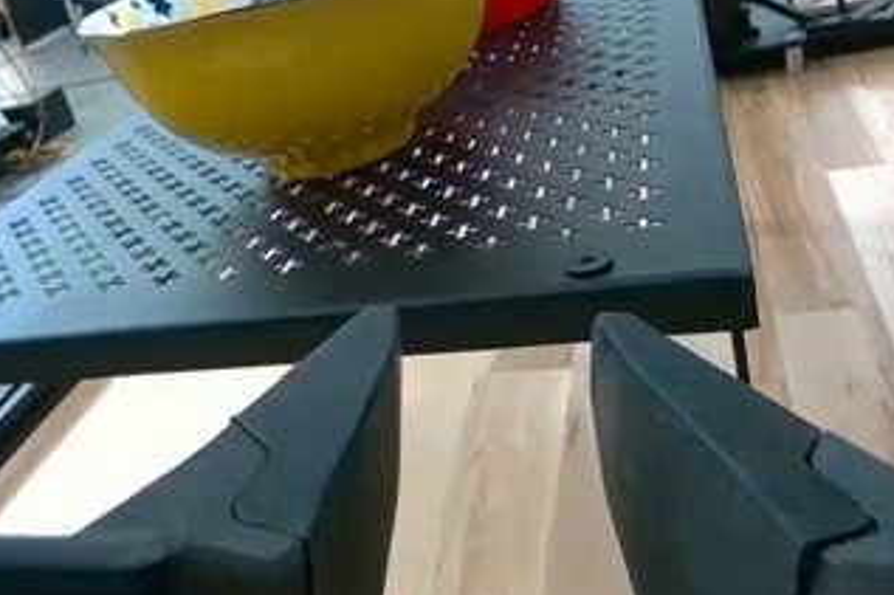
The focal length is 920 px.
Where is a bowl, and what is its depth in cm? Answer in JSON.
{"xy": [289, 52], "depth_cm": 22.5}
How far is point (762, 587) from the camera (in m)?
0.066
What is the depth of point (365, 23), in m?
0.229
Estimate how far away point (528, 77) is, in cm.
30.8
